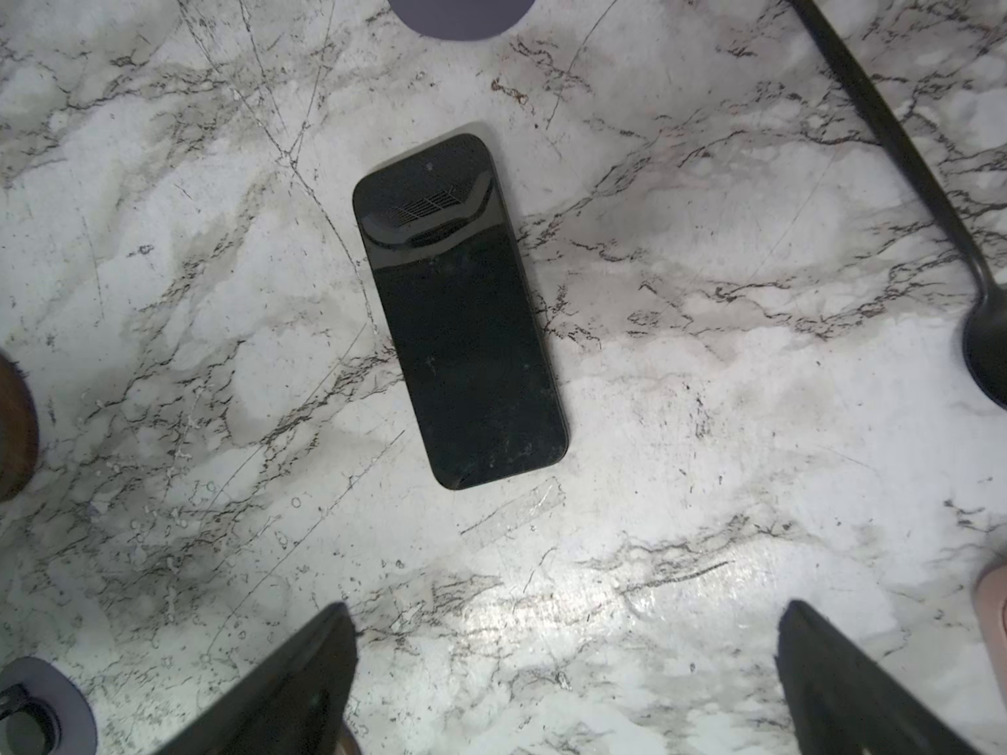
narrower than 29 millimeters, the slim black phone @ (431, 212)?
no
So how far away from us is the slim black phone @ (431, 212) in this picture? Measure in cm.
20.3
